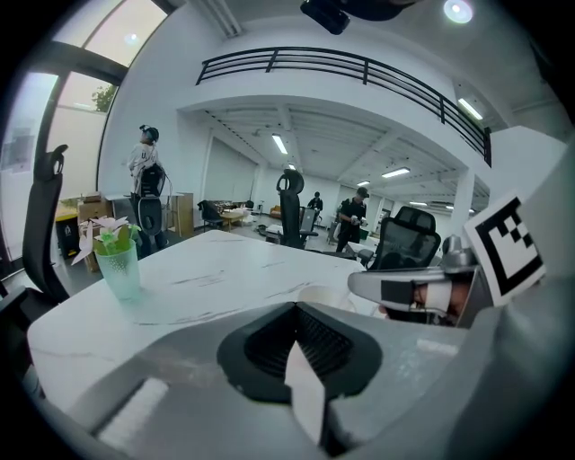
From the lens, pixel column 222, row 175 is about 3.688 meters away.
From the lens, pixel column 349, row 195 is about 4.914 meters away.
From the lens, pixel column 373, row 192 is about 4.685 meters away.
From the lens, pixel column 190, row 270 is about 0.308 meters away.
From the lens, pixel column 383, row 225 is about 1.029 meters away.
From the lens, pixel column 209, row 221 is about 2.917 meters away.
